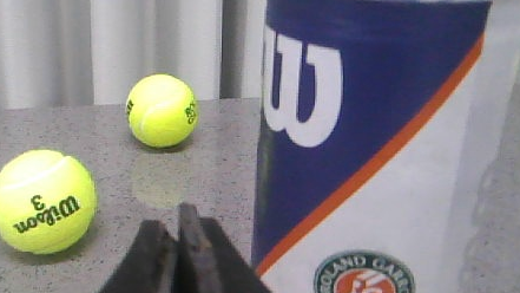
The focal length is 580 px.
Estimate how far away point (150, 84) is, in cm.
52.2
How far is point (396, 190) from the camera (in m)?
0.159
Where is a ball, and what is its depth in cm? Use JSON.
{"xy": [41, 199], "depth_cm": 35.3}
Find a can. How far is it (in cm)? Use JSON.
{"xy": [393, 41], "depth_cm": 14.4}
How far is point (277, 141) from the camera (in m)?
0.175
